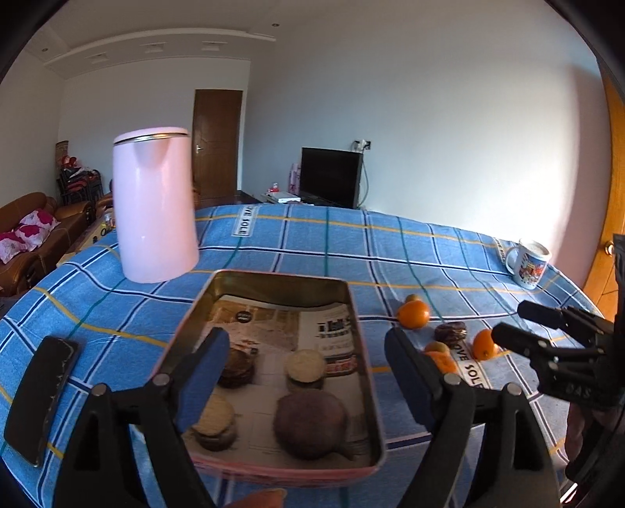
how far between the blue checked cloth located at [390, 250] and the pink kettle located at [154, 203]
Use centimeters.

Approx. 40.1 cm.

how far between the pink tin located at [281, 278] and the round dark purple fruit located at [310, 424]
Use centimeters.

Approx. 16.6 cm.

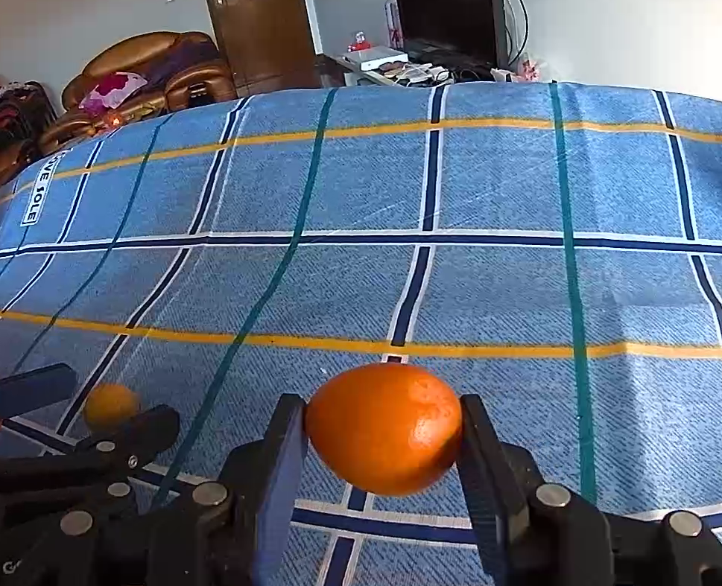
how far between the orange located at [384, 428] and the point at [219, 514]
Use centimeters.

Approx. 4.2 cm.

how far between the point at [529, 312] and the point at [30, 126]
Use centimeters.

Approx. 417.6 cm.

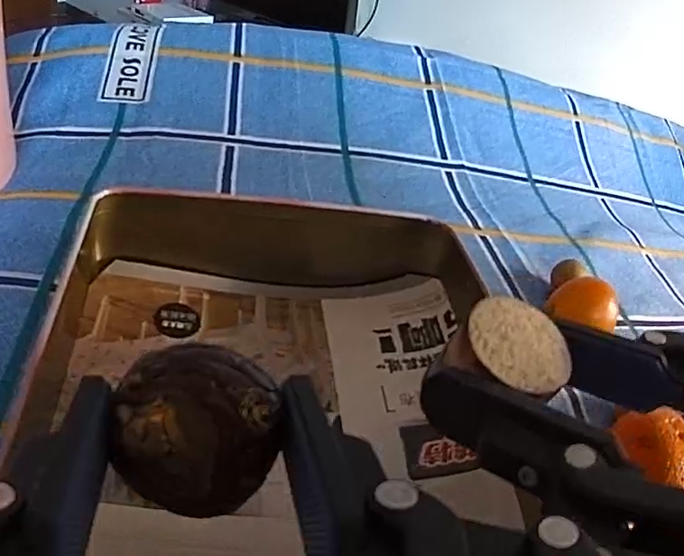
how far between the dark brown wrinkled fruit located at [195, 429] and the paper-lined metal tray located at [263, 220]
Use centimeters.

Approx. 13.2 cm.

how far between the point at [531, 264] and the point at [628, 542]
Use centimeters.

Approx. 24.8 cm.

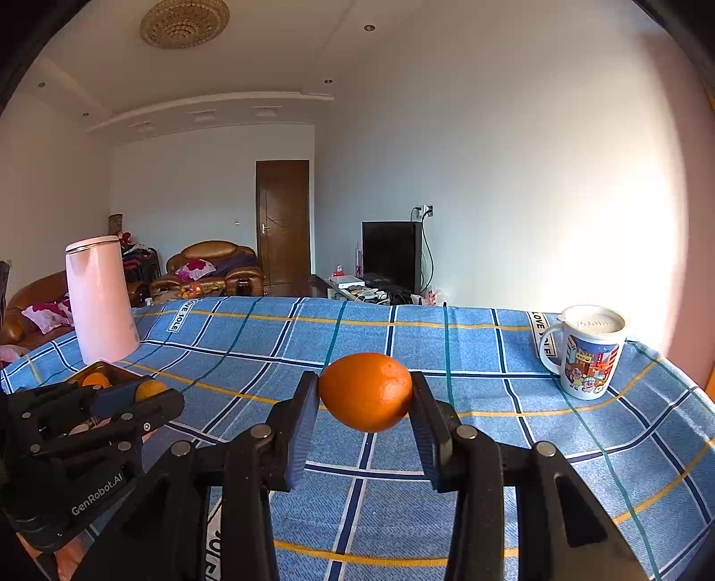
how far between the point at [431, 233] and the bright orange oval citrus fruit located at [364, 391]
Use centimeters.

Approx. 170.8 cm.

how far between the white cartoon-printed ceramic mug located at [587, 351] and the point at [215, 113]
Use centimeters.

Approx. 447.5 cm.

